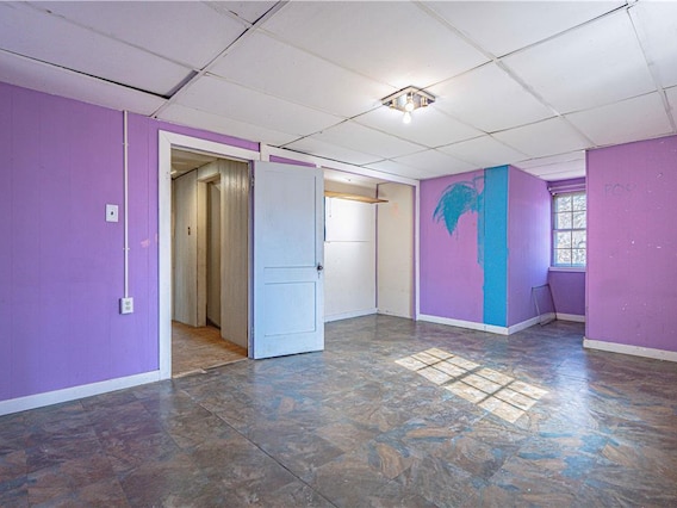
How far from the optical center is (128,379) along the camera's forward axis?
3.21 m

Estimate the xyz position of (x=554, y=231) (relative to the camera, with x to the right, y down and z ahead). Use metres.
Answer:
(4.07, -0.42, 6.71)

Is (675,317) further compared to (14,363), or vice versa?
(675,317)

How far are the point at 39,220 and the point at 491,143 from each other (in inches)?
175

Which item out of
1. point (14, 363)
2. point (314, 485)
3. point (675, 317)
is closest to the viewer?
point (314, 485)

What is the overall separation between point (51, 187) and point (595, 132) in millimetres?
5176

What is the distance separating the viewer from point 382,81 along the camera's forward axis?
8.75 ft

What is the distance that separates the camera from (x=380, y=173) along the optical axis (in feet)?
18.5

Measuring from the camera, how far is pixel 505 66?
244 cm

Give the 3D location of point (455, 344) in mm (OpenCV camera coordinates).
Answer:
(1554, 1188, 4736)

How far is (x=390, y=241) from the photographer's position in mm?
6825

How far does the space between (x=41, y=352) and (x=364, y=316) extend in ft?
15.9

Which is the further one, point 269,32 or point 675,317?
point 675,317

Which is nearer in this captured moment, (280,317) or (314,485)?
(314,485)

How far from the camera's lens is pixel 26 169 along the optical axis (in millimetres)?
2764

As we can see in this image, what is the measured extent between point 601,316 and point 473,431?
3.11 m

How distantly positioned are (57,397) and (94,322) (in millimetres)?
616

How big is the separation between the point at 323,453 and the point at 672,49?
333 cm

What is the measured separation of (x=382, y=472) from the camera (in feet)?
6.49

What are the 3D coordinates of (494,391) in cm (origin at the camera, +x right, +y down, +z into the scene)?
(136, 120, 312)

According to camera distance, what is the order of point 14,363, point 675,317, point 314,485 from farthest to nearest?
point 675,317 → point 14,363 → point 314,485

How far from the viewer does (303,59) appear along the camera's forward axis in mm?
2374

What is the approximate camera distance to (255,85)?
2.75 meters
